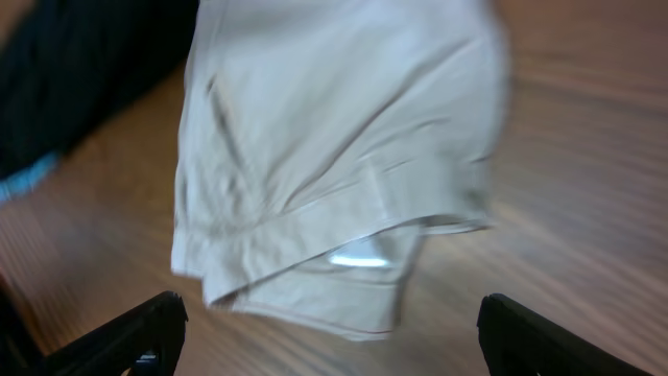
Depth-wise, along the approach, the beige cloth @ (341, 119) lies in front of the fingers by 18.1cm.
